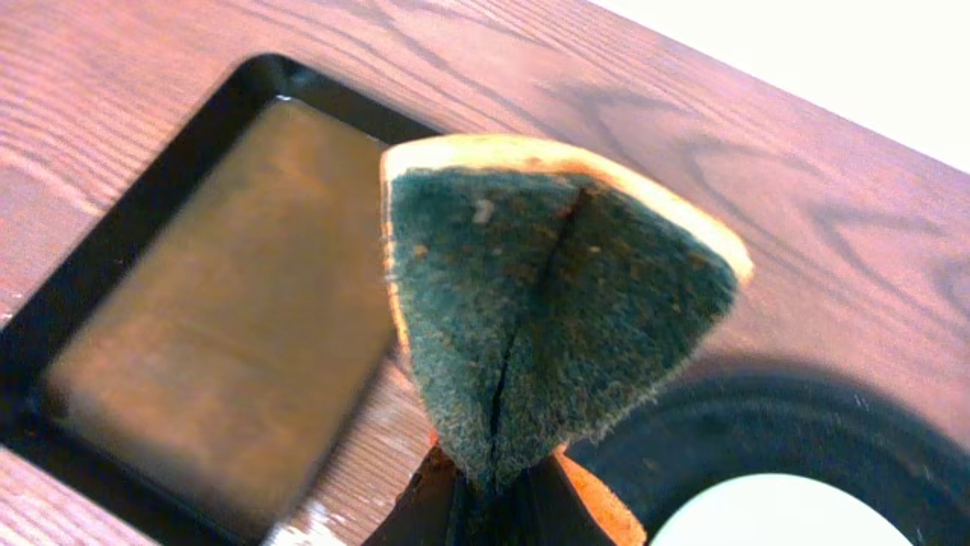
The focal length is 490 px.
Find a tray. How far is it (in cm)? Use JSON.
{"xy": [173, 389], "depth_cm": 29.3}
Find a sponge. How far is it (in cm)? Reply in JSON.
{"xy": [564, 272], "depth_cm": 7.4}
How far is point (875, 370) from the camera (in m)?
0.32
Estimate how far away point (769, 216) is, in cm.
35.6
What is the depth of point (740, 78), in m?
0.39
